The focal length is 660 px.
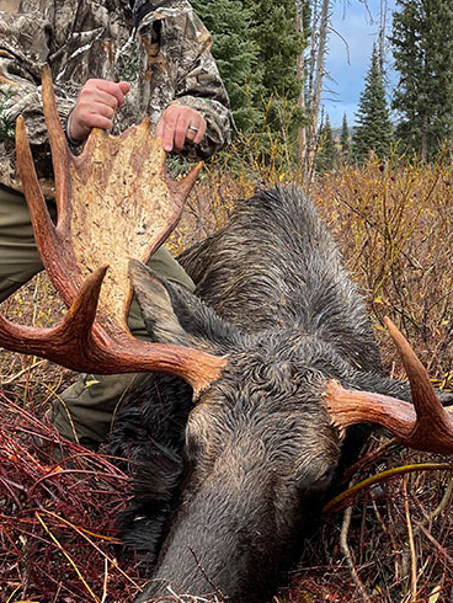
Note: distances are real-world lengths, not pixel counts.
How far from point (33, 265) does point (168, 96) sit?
1.49 m

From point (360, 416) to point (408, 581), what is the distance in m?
0.63

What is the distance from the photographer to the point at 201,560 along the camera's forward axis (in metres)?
2.04

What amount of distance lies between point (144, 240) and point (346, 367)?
4.11ft

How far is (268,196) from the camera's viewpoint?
433 centimetres

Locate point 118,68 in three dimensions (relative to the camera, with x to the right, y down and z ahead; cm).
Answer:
(-66, -146, 436)

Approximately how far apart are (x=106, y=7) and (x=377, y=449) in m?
3.12

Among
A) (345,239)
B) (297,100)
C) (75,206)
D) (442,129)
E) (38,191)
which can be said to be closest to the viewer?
(38,191)

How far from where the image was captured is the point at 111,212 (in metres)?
3.44

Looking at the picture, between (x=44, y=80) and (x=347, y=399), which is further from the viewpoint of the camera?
(x=44, y=80)

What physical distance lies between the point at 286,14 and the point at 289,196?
23.8m

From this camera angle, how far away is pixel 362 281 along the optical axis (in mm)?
4998

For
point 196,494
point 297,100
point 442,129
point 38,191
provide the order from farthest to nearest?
point 442,129
point 297,100
point 38,191
point 196,494

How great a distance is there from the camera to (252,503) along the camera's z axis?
2.22 m

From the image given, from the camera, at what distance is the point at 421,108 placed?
4186 centimetres

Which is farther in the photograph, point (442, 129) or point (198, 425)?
point (442, 129)

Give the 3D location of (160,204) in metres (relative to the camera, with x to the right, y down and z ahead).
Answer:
(-0.34, -0.51, 3.60)

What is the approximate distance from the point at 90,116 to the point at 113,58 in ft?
3.67

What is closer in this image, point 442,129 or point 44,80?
point 44,80

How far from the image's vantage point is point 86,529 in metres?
2.62

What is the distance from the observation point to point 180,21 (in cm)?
452

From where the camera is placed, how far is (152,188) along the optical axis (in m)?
3.65

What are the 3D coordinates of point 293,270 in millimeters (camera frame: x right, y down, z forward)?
(388, -176, 3775)
